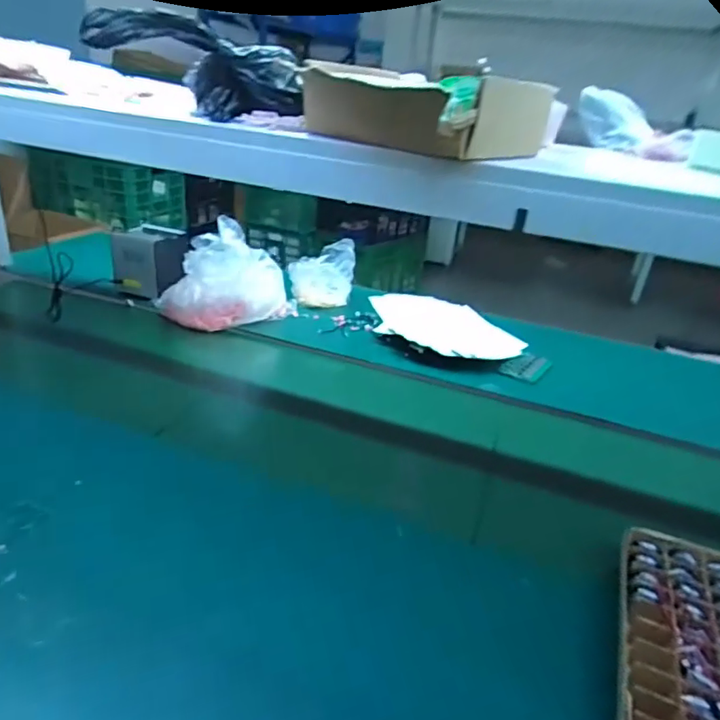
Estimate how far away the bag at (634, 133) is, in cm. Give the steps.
Opposite edges: (577, 112), (694, 139)
Actual size ≈ 16.5 cm
Apparent size = √((694 − 577)² + (139 − 112)²) = 120 px
Focal length ≈ 540 px
Depth = focal length × actual size ÷ apparent size = 540 × 16.5 ÷ 120 = 74.2 cm
